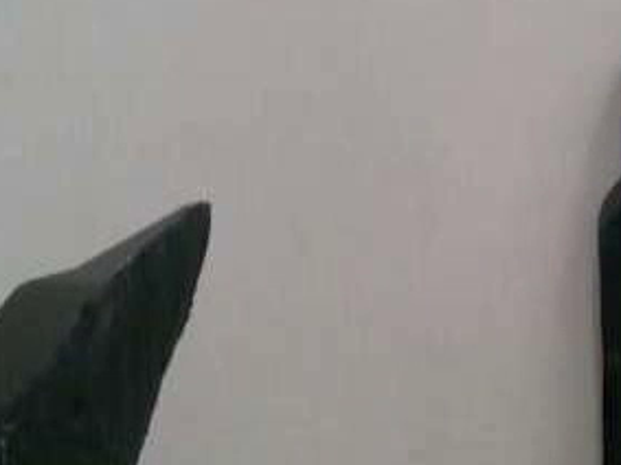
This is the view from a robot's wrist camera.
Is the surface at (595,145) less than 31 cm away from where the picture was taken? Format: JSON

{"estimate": false}

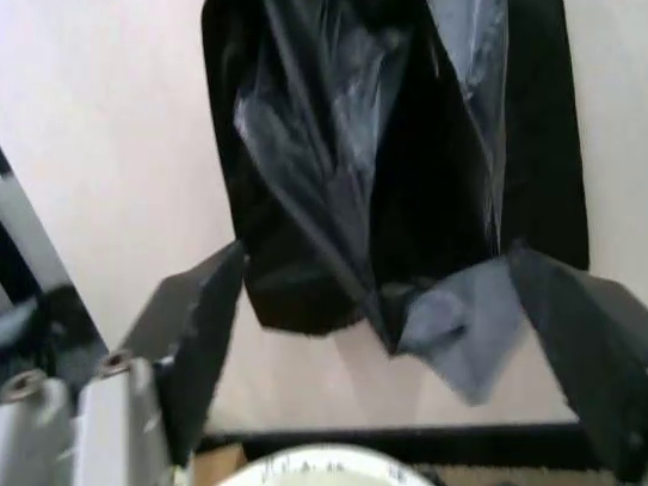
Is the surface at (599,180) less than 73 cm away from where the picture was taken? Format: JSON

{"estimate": true}

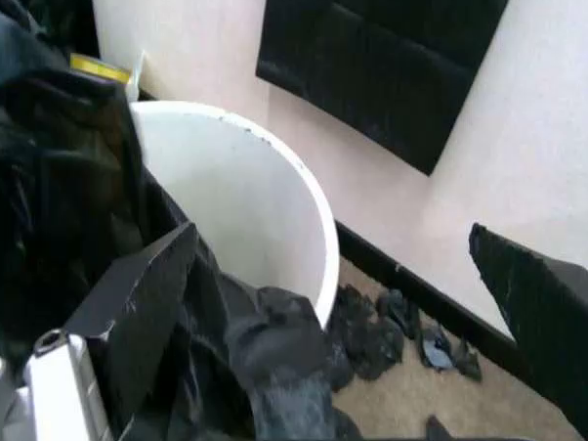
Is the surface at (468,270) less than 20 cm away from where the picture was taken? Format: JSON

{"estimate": false}

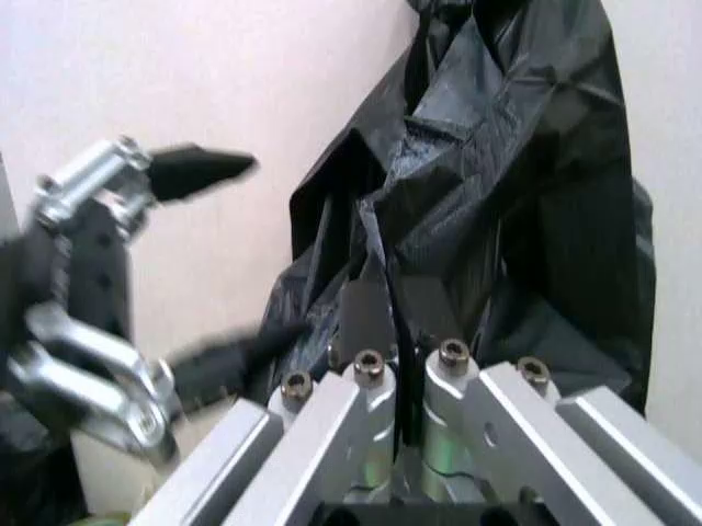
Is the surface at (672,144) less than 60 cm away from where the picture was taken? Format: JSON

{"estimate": true}

